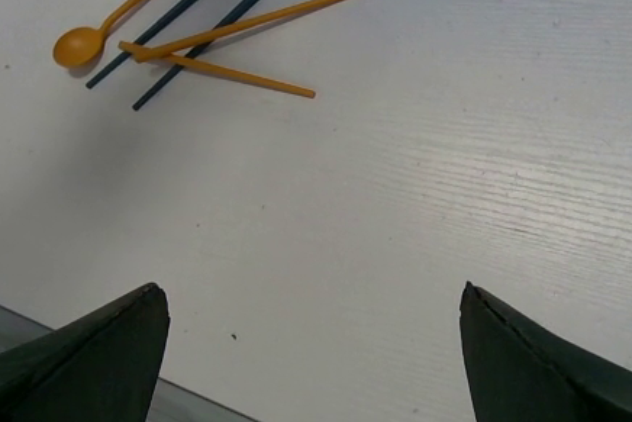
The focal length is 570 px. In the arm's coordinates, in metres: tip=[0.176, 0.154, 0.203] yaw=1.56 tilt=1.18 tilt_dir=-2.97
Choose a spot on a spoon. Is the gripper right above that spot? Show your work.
Spoon: at (83, 42)
Going straight down, the gripper lands at: (463, 344)
Offset right in the image ≈ -0.312 m
Offset up in the image ≈ 0.263 m
Image right, in the arm's axes = (cos(yaw), sin(yaw)) = (cos(1.56), sin(1.56)) = (0.011, 1.000)
Image up, in the arm's axes = (-sin(yaw), cos(yaw)) = (-1.000, 0.011)
Move = offset right * image right + offset up * image up = -0.312 * (0.011, 1.000) + 0.263 * (-1.000, 0.011) = (-0.266, -0.309) m
Goal = tip + move = (0.176, 0.154) + (-0.266, -0.309) = (-0.090, -0.155) m
Distance to move = sqrt((-0.266)^2 + (-0.309)^2) = 0.408 m
Lined up (within 0.02 m)? 0.408 >= 0.02, so no
